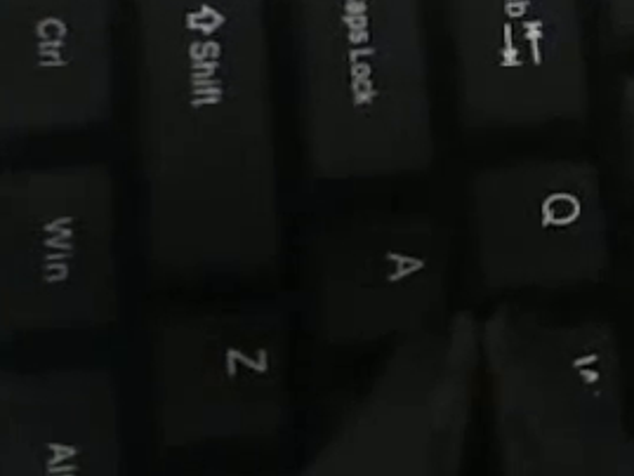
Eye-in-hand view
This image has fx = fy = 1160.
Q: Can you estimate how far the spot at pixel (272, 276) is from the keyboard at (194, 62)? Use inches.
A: 1.1 in
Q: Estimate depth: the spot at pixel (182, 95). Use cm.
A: 14.0 cm
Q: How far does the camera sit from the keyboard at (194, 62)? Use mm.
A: 140 mm
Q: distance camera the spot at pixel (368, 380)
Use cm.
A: 13.4 cm
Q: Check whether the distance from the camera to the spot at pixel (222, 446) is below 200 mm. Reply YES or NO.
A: YES
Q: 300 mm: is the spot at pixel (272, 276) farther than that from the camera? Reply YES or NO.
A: NO
